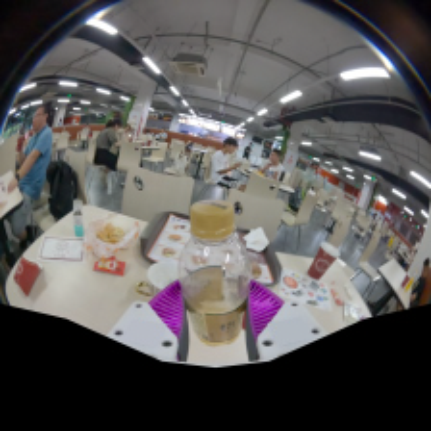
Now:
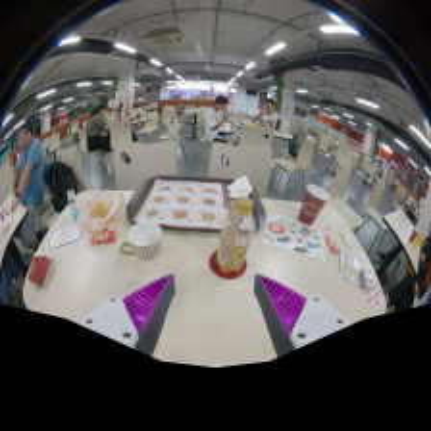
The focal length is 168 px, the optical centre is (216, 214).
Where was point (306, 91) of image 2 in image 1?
[310, 143]
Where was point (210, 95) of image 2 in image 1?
[217, 137]
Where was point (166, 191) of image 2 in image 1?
[182, 230]
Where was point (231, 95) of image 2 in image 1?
[238, 140]
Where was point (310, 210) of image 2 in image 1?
[322, 266]
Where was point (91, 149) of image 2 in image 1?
[96, 162]
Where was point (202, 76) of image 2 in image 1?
[214, 115]
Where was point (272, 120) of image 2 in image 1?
[277, 171]
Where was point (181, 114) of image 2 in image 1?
[189, 151]
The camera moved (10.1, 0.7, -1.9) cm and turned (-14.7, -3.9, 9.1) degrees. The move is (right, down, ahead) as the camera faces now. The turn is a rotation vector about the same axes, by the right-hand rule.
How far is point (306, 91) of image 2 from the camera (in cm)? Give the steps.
Same point in image 1: (310, 143)
Lens distortion: too large to triangulate
Depth ≈ 472.3 cm
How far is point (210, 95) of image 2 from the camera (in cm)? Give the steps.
Same point in image 1: (217, 137)
Lens distortion: too large to triangulate
Depth ≈ 561.3 cm
